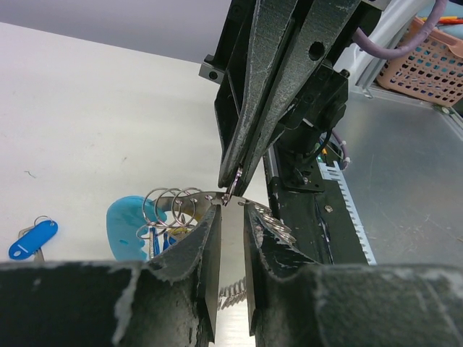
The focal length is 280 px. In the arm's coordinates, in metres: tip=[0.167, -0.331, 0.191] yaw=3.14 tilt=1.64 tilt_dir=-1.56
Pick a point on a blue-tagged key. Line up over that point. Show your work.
Blue-tagged key: pixel (30, 243)
Going straight down, the gripper lands at: (231, 209)
Error right in the image ≈ -0.175 m
Error up in the image ≈ 0.054 m (measured in the arm's xy plane; from this camera angle, the point appears below the landing spot)
Image right, in the arm's axes = (cos(yaw), sin(yaw)) = (cos(3.14), sin(3.14)) = (-1.000, 0.002)
Image up, in the arm's axes = (-sin(yaw), cos(yaw)) = (-0.002, -1.000)
Move = error right · image right + error up · image up = -0.175 · (-1.000, 0.002) + 0.054 · (-0.002, -1.000) = (0.175, -0.054) m
Goal = tip + move = (0.167, -0.331) + (0.175, -0.054) = (0.342, -0.385) m
Distance to move = √(0.175² + (-0.054)²) = 0.183 m
Already lined up (within 0.02 m)? 0.183 ≥ 0.02, so no
